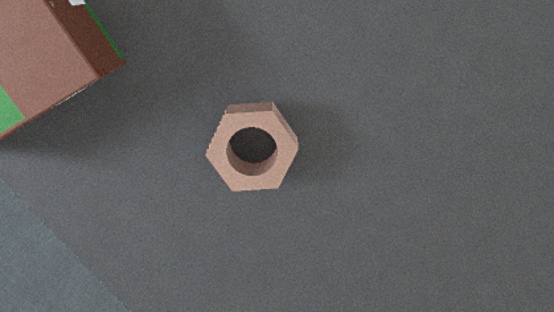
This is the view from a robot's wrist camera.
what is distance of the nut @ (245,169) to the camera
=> 28.5cm
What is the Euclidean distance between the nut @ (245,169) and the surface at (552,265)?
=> 17.8cm
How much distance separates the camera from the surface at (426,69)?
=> 28.3cm
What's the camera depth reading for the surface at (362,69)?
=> 28.3cm
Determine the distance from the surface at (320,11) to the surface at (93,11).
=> 10.8cm
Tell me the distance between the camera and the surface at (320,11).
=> 27.5cm
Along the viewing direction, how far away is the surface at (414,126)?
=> 29.1cm
